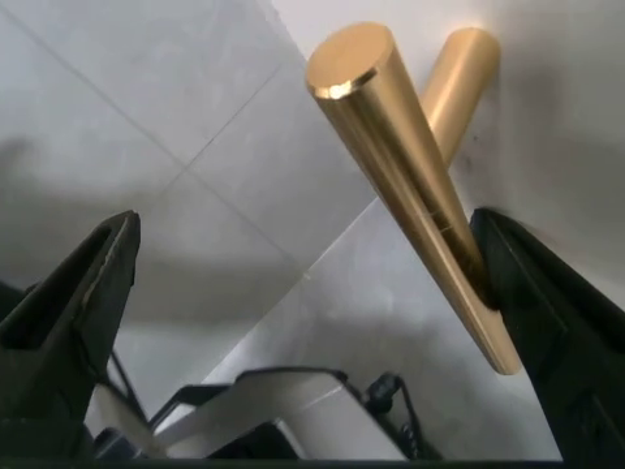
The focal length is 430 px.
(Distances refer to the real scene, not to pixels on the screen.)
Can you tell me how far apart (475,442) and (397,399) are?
139 mm

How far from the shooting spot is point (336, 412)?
29.36 inches

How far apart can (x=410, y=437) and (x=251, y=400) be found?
0.284m

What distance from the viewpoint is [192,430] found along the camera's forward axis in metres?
0.774

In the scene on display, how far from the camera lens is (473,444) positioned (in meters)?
0.665

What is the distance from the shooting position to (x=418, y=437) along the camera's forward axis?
0.702 meters

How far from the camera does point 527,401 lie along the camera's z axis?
25.22 inches

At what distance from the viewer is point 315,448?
0.730 m

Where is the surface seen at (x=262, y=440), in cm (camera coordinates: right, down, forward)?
(-9.0, 36.9, 75.3)

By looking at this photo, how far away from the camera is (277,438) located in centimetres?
74.8

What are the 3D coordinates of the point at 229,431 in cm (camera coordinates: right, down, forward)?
(-15.1, 36.1, 76.5)

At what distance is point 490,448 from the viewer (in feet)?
2.124

